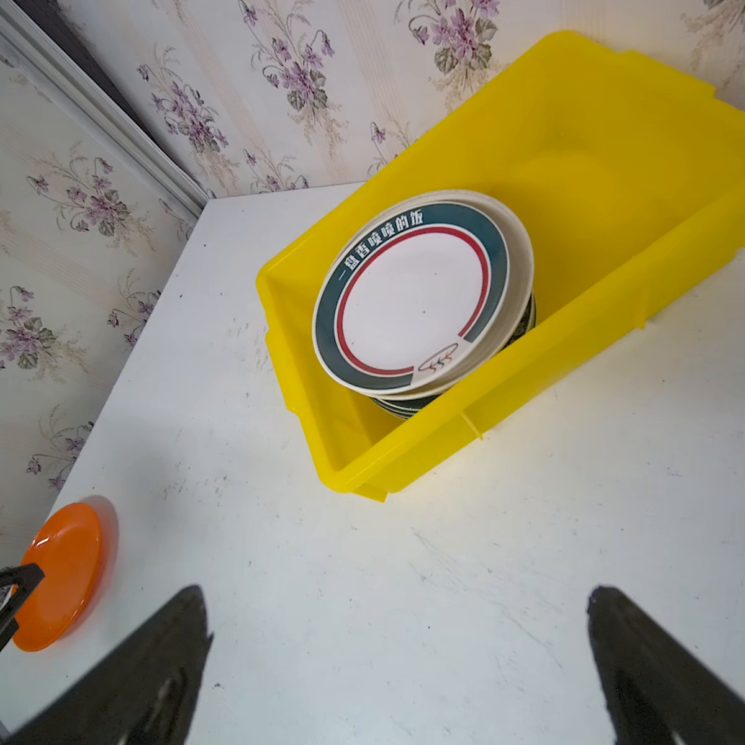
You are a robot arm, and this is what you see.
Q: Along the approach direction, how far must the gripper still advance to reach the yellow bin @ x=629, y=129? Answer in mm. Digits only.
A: 346
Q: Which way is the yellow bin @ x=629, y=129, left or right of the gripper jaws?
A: right
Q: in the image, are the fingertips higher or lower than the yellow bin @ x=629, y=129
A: lower
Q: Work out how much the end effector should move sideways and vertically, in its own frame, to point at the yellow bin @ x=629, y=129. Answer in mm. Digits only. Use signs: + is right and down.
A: [208, -98]
